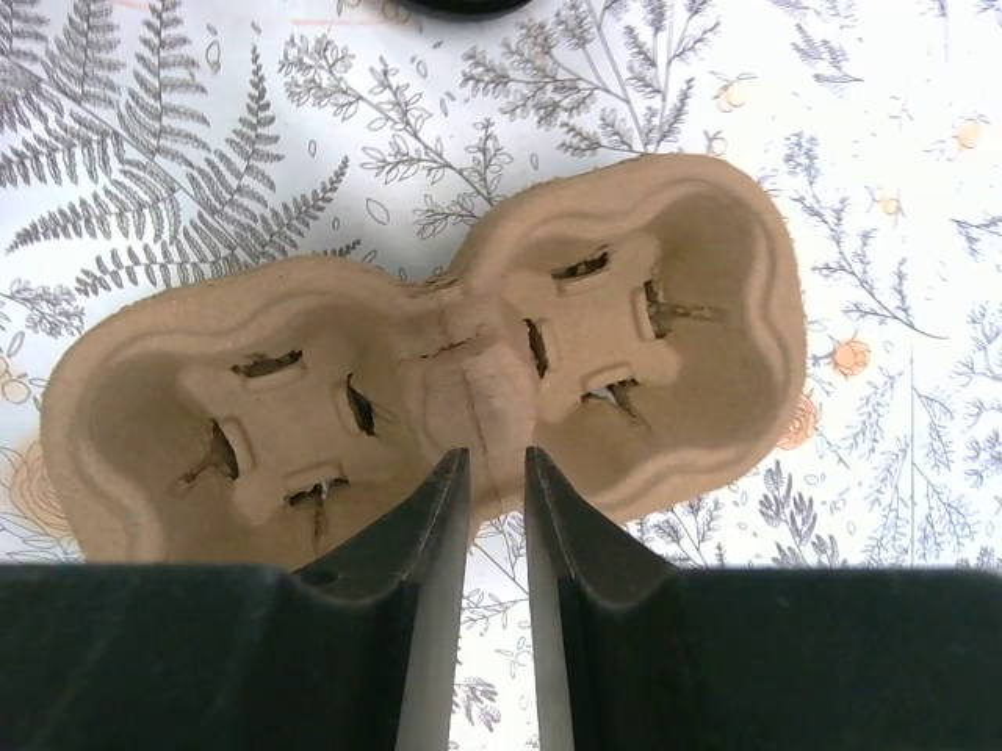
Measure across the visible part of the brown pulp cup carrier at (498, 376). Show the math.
True size ~ 20.8 cm
Endpoints: (62, 502), (799, 290)
Size in pixels = sqrt((799 - 62)**2 + (502 - 290)**2) = 767 px
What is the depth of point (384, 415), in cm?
18.8
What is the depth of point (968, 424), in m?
0.305
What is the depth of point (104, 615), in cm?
3.3
